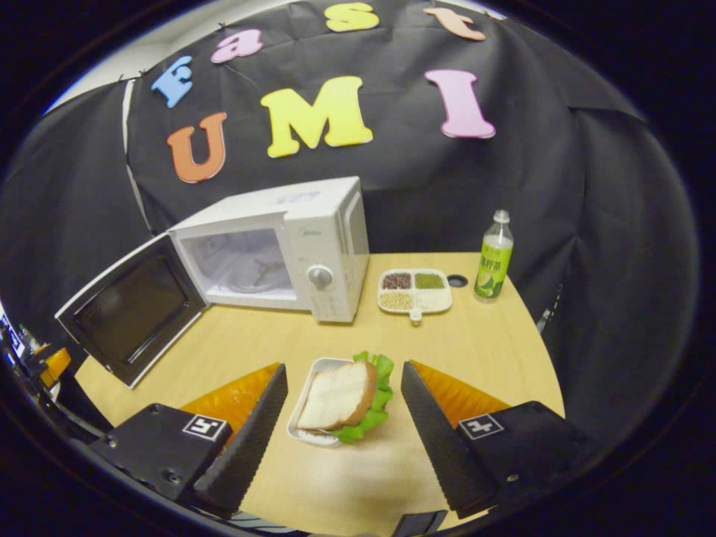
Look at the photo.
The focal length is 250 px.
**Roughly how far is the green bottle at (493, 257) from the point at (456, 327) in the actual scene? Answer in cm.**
16.7 centimetres

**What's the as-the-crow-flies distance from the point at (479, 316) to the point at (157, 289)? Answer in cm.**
71.2 centimetres

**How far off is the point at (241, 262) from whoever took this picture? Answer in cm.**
60.2 centimetres

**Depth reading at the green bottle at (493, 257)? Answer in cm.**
40.8 centimetres

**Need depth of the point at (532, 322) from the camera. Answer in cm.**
38.8 centimetres

